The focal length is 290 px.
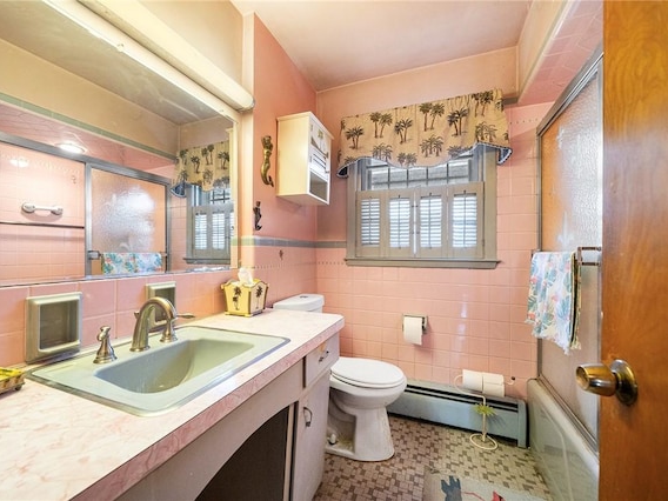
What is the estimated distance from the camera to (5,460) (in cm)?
39

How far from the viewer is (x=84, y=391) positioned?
1.95ft

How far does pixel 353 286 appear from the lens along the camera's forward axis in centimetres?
227

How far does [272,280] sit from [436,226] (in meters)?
1.20

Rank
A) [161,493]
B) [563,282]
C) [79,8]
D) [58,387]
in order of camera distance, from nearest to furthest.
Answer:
[161,493]
[58,387]
[79,8]
[563,282]

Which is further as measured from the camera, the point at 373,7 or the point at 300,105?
the point at 300,105

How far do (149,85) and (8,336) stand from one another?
100 cm

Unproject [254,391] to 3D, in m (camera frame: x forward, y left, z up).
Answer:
(0.70, 0.20, -0.34)

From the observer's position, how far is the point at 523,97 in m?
1.83

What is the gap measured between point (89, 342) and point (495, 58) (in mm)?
2591

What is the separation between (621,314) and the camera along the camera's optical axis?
0.52 m

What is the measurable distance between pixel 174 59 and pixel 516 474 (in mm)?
2533

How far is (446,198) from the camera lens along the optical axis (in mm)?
2062

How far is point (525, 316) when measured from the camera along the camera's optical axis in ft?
6.26

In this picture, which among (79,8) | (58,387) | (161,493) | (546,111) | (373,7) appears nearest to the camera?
(161,493)

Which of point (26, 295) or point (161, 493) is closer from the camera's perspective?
point (161, 493)

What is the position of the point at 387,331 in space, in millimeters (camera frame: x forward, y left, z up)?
(2180, -386, -597)

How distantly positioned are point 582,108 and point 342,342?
1.94 metres

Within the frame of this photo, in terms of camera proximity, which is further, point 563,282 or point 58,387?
point 563,282

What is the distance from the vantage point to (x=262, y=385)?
2.42ft

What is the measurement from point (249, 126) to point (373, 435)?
1.83 metres

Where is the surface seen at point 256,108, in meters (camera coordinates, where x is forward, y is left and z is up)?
(1.60, 0.44, 0.79)

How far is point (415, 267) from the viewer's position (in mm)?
2121
